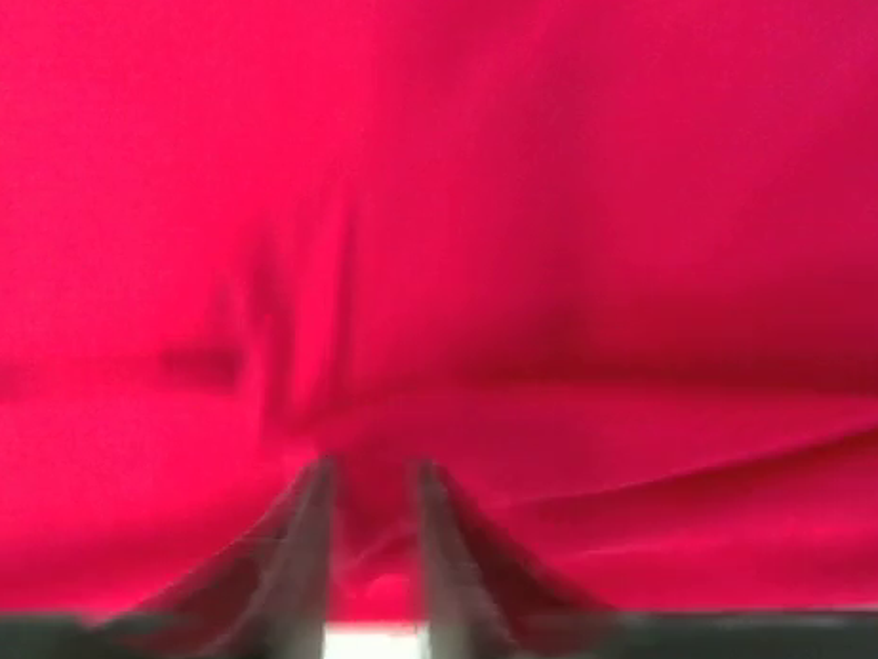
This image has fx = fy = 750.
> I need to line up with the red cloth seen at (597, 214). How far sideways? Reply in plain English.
Seen from the wrist camera, the red cloth is offset from the fingertips by 0.048m right.
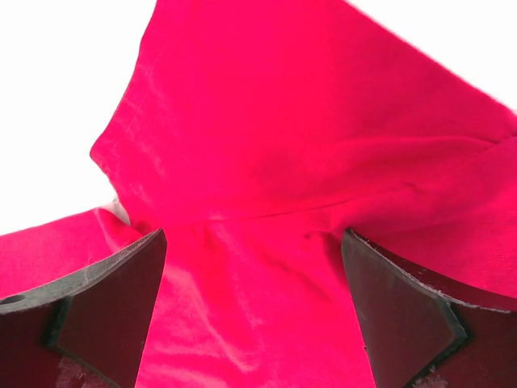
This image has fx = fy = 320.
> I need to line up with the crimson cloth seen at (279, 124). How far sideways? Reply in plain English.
Seen from the wrist camera, the crimson cloth is offset from the fingertips by 0.013m right.
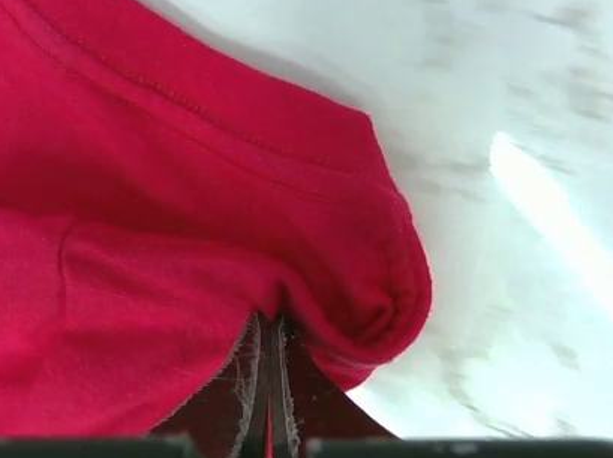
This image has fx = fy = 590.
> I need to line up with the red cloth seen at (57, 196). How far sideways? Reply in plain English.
Seen from the wrist camera, the red cloth is offset from the fingertips by 0.058m left.
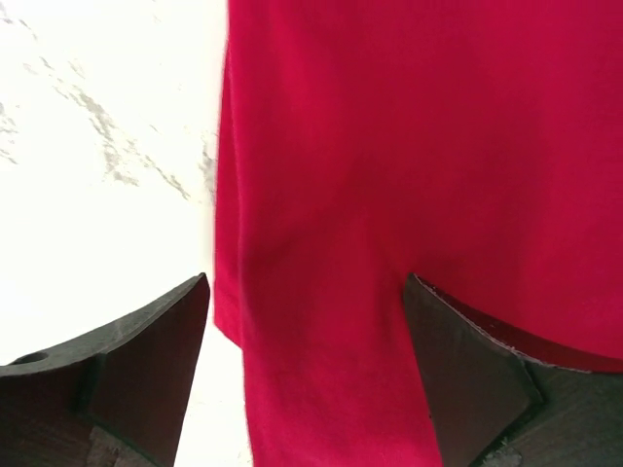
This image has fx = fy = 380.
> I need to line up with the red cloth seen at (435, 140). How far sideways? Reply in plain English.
Seen from the wrist camera, the red cloth is offset from the fingertips by 0.051m right.
